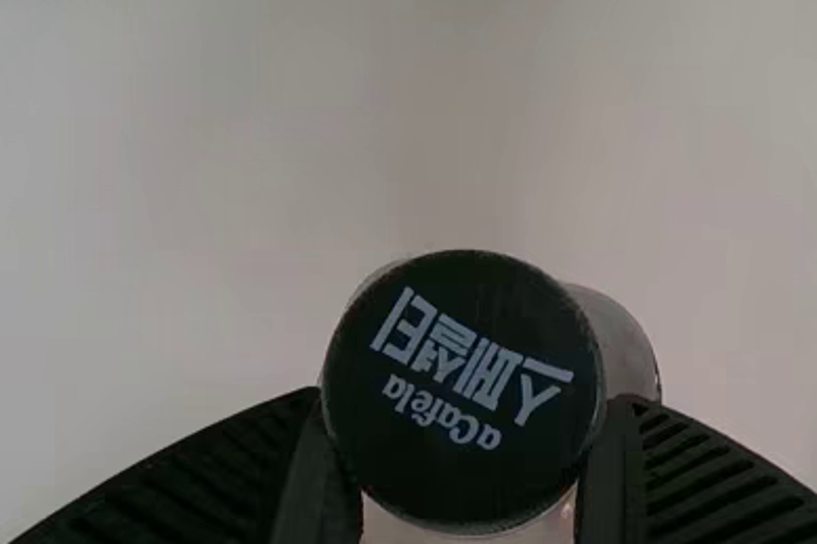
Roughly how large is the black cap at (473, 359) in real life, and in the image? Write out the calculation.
Actual span ~ 3.8 cm
Opposite edges: (410, 520), (513, 258)
Apparent span = sqrt((513 - 410)**2 + (520 - 258)**2) = 282 px
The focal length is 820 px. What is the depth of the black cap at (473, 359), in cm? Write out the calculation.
Distance from the camera = focal length * actual span / apparent span = 820 * 3.8 / 282 = 11.0 cm
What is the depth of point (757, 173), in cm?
37.8
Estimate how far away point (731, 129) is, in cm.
38.5
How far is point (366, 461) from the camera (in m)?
0.107
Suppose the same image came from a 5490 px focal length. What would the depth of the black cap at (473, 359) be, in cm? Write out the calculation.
Distance from the camera = focal length * actual span / apparent span = 5490 * 3.8 / 282 = 74.0 cm
